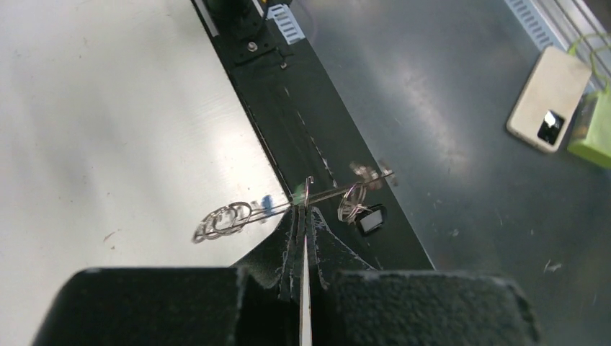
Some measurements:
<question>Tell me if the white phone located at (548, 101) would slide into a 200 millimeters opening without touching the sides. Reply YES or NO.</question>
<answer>YES</answer>
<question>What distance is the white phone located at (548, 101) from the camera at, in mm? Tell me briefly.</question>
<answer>Approximately 465 millimeters.</answer>
